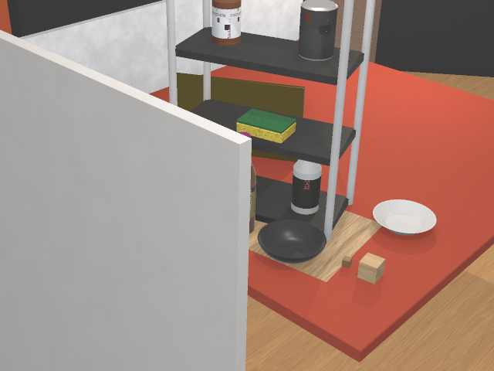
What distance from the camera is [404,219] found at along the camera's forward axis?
1680 mm

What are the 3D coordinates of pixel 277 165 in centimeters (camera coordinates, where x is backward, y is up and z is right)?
(-190.3, 5.3, 7.9)

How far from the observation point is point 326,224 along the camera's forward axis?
5.211 feet

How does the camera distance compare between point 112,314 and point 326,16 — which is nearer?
point 112,314

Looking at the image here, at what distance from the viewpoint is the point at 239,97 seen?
184.7 cm

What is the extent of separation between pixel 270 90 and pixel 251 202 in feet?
1.175

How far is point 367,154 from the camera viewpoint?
1962 mm

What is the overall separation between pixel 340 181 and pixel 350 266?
36.1cm

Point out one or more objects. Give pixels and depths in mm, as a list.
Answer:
- plate [404, 216]: 1691 mm
- can [317, 29]: 1466 mm

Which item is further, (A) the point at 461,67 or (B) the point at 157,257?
(A) the point at 461,67

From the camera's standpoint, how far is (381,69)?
2.510m

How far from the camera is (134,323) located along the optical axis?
1133 millimetres

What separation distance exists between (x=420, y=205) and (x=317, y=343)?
2.487 feet

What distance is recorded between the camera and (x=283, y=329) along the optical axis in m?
2.337

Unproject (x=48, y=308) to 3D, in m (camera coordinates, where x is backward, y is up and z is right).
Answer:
(-1.341, -0.225, -0.363)

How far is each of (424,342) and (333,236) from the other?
2.821 ft

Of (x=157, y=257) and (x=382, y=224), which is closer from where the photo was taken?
(x=157, y=257)

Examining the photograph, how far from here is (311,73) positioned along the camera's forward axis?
144.7cm
